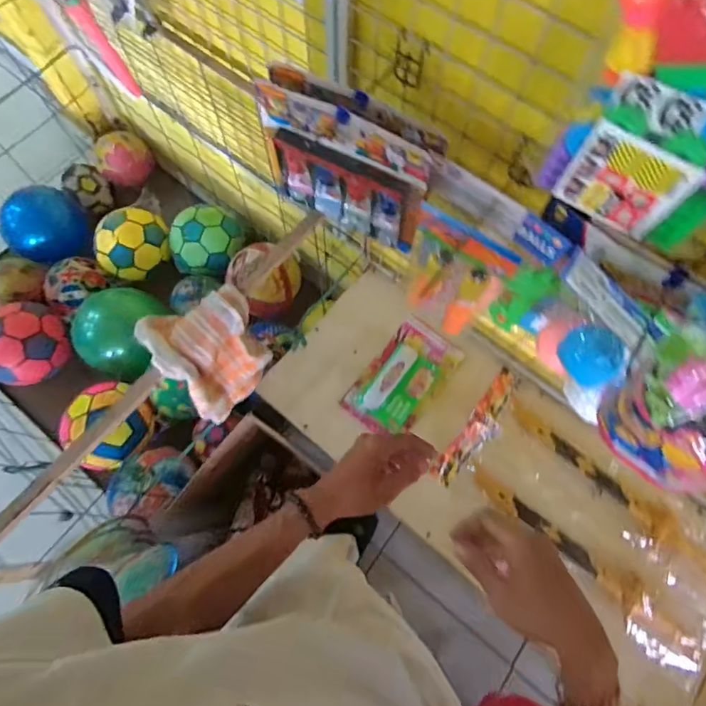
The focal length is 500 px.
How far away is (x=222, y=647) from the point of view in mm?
330

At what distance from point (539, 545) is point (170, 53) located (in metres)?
1.120

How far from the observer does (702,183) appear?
378 millimetres

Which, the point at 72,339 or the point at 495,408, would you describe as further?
the point at 72,339

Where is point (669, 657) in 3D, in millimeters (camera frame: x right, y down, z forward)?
(537, 509, 897)

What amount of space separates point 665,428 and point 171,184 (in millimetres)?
1603

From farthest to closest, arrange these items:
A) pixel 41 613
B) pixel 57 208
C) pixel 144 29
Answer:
1. pixel 57 208
2. pixel 144 29
3. pixel 41 613

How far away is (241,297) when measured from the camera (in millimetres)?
734

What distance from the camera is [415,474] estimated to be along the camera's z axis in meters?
0.556

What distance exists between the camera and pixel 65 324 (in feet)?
4.465

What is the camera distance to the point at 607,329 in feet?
1.858

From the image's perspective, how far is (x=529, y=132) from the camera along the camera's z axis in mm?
567

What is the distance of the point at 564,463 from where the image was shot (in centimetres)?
100.4

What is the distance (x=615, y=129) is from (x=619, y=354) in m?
0.275

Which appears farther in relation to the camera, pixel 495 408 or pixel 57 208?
pixel 57 208

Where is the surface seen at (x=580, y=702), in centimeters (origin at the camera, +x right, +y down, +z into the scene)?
(16.3, 24.6, 38.5)

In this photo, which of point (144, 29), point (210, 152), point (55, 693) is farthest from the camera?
point (210, 152)

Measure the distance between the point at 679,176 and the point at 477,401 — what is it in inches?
29.50

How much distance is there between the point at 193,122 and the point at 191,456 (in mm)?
811

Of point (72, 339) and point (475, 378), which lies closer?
point (475, 378)

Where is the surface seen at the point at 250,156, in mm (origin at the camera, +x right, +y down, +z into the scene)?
(-246, -477, 1172)

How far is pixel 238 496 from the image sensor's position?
1210 mm

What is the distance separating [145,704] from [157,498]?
0.960 metres
